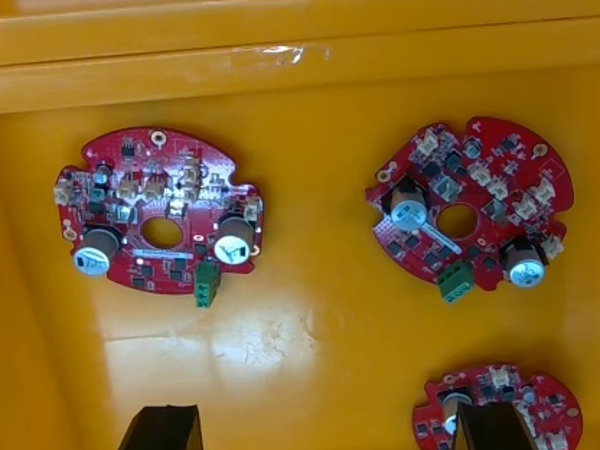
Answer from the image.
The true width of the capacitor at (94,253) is 14 millimetres.
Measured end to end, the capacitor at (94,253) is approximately 20 millimetres.
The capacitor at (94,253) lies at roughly 245 millimetres from the camera.
